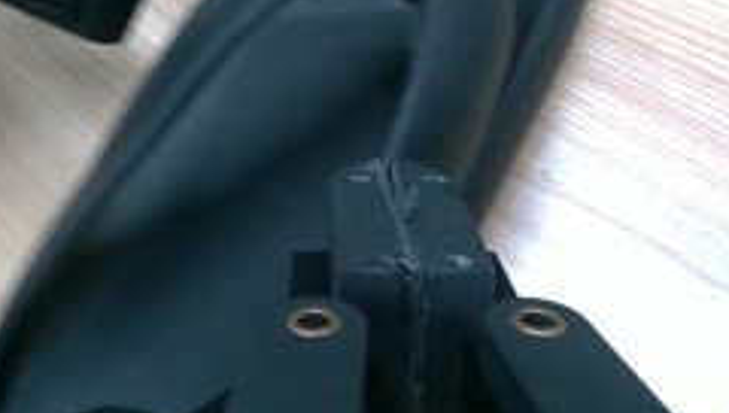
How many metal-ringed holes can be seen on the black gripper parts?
Two
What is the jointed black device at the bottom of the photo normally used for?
Gripping and picking up objects
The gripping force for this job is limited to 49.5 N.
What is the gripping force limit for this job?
49.5 N
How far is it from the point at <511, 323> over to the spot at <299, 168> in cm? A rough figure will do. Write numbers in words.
Twelve centimetres
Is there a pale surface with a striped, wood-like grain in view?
Yes, a pale surface with a wood-like grain is visible.
